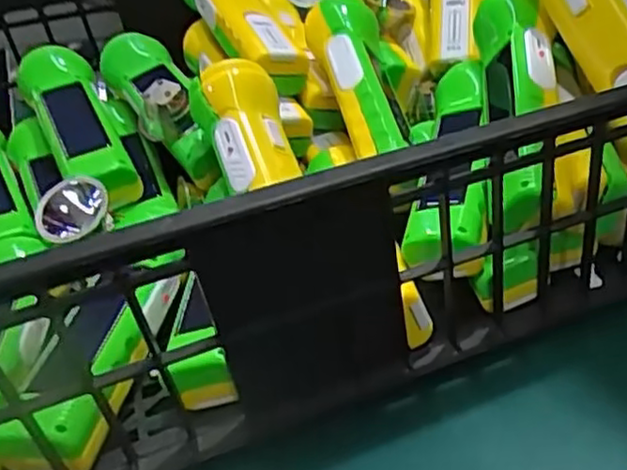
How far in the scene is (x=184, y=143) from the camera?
48.6 centimetres

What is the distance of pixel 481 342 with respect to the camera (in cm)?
37.4

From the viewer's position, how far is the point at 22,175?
1.780 feet

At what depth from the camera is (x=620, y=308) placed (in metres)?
0.379

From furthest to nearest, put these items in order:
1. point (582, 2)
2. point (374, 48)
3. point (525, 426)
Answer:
1. point (374, 48)
2. point (582, 2)
3. point (525, 426)

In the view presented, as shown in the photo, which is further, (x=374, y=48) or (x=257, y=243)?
(x=374, y=48)

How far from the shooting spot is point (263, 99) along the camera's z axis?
432mm

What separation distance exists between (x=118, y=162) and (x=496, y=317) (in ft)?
0.851

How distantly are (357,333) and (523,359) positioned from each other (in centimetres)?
9.7

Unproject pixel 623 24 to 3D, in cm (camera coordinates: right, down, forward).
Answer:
(18.0, -12.2, 38.2)

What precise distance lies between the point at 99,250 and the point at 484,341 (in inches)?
8.07

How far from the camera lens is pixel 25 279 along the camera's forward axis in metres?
0.281

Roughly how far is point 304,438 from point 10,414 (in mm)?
128

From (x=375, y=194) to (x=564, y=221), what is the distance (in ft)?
0.381

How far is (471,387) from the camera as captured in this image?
360 mm

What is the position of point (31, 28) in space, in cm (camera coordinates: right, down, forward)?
(-21.2, -15.9, 59.1)

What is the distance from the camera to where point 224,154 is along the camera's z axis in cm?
42.5

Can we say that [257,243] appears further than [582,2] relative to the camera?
No

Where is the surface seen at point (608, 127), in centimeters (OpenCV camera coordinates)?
(14.6, -5.4, 32.7)

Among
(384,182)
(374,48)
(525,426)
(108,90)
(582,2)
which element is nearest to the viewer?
(384,182)

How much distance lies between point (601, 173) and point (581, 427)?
0.132 metres

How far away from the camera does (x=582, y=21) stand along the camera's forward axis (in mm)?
399

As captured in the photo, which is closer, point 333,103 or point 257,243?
point 257,243
